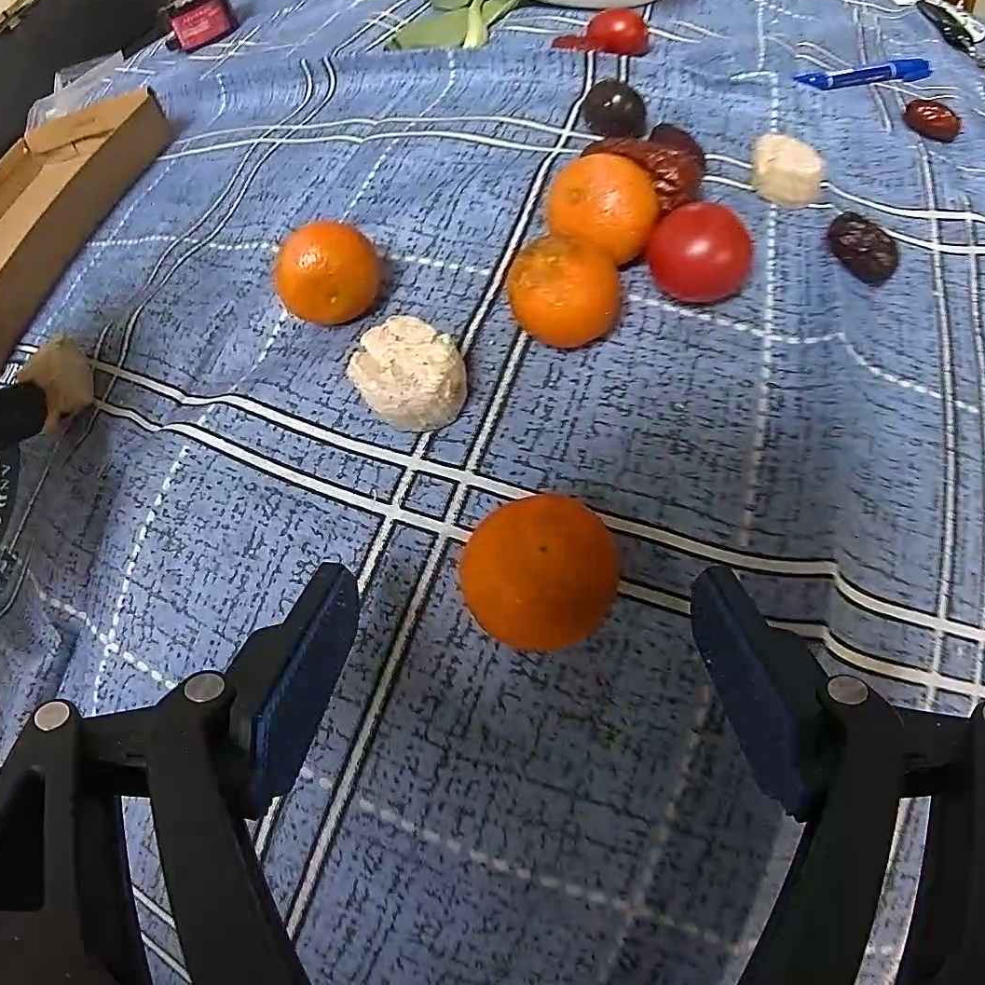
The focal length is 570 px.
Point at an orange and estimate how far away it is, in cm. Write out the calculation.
Pixel: (539, 572)
Edge pixels: (463, 599), (617, 548)
Apparent span = √((617 - 463)² + (599 - 548)²) = 162 px
True span ≈ 3.4 cm
Distance from the camera = focal length · true span / apparent span = 570 · 3.4 / 162 = 12.0 cm
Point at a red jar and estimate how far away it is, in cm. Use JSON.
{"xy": [201, 14], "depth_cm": 34.3}
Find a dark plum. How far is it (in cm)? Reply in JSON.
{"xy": [614, 109], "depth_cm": 20.2}
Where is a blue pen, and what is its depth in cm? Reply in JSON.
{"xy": [861, 76], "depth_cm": 23.0}
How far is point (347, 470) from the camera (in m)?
0.15
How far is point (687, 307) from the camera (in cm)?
16.7
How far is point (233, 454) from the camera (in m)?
0.16
